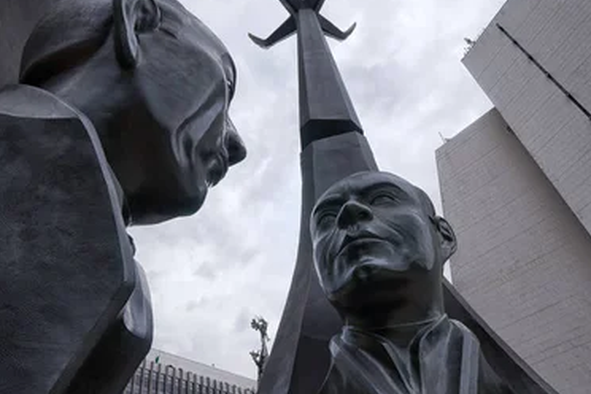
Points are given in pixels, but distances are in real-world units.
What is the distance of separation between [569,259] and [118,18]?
14.4 metres

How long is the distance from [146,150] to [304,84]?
4.71m

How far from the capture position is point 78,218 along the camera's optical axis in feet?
3.11

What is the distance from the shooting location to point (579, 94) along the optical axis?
13806mm

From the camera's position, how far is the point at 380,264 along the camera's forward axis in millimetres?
2123

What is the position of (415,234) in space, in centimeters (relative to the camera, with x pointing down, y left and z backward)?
(16, -52, -225)

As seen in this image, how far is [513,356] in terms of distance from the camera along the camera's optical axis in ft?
9.25

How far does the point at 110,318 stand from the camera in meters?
0.91

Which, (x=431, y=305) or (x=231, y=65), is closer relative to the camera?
(x=231, y=65)

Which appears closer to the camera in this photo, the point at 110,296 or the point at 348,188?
the point at 110,296

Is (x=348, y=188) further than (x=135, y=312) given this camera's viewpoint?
Yes

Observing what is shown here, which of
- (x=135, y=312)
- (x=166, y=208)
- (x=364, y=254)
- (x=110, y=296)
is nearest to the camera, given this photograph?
(x=110, y=296)

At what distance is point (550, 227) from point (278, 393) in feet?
43.2

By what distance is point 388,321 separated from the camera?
218 cm

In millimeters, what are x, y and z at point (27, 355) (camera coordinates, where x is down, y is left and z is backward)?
(241, 410, -793)

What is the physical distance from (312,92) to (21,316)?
196 inches

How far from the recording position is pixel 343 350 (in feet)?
7.16

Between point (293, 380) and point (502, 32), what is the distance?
1755cm

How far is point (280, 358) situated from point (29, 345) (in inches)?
104

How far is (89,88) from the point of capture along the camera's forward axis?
4.32ft

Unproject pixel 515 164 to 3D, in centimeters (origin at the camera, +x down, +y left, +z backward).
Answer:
(-104, -692, -1621)

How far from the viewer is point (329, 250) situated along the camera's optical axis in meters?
2.35

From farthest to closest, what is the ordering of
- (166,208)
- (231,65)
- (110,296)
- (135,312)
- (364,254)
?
1. (364,254)
2. (231,65)
3. (166,208)
4. (135,312)
5. (110,296)
